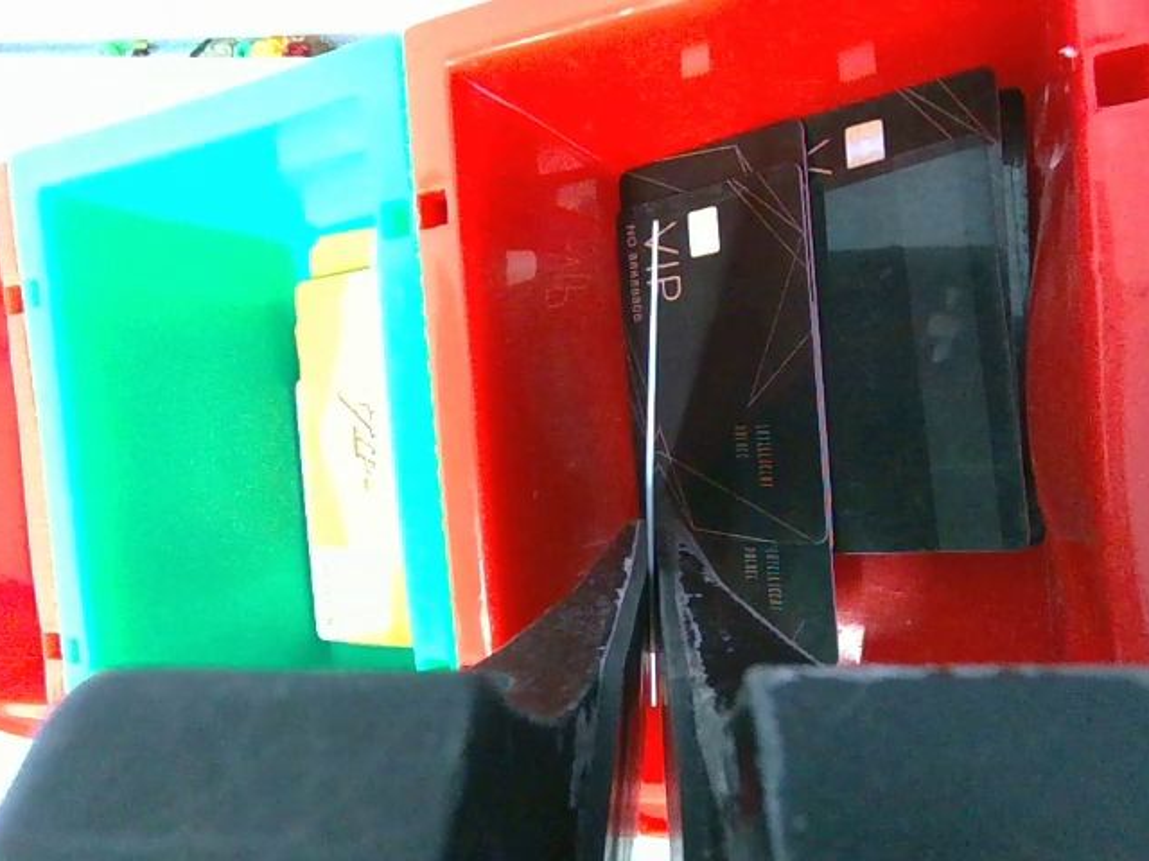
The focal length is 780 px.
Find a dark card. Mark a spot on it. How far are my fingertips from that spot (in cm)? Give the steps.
Where the fingertips would meet: pixel (653, 535), depth ≈ 14.9 cm
Dark card: pixel (905, 153), depth ≈ 16.6 cm
Ahead = object depth − fingertip depth = 16.6 − 14.9 = 1.7 cm
Right of the fingertips ≈ 5.4 cm
Down from the fingertips ≈ -8.0 cm
Distance = √(ahead² + right² + down²) = √(1.7² + 5.4² + (-8.0)²) = 9.8 cm
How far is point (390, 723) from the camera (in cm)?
3.2
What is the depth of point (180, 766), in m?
0.031
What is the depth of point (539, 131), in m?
0.167
